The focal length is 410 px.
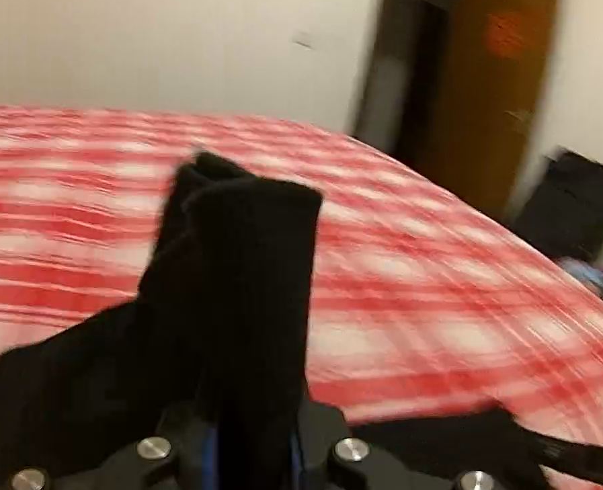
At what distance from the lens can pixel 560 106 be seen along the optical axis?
6.938 feet

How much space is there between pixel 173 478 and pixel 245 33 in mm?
2473

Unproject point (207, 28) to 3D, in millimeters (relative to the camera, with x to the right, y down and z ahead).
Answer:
(-499, -1234, 2056)

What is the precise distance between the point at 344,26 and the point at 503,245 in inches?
83.75

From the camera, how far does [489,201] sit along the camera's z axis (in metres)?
2.573

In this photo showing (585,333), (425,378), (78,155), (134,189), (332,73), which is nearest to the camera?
(425,378)

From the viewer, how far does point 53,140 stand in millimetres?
786

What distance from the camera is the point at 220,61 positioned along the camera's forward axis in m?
2.163

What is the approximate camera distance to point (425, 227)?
2.467 feet

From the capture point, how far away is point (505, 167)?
96.51 inches

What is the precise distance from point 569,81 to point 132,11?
2.592m

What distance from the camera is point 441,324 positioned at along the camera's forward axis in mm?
433

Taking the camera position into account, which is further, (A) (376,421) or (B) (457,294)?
(B) (457,294)

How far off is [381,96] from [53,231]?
14.193 ft

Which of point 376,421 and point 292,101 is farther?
point 292,101

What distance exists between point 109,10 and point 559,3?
2.737m

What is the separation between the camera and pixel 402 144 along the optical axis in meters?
4.290

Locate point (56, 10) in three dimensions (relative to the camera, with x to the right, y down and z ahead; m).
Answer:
(-1.223, -1.258, 1.607)

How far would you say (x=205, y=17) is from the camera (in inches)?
79.77

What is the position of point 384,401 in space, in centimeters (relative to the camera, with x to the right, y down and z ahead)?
(6.8, 12.3, 30.5)

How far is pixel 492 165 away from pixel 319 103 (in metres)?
1.230

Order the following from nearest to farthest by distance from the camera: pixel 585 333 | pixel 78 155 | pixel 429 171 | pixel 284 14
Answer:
pixel 585 333 → pixel 78 155 → pixel 284 14 → pixel 429 171

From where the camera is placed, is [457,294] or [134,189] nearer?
[457,294]
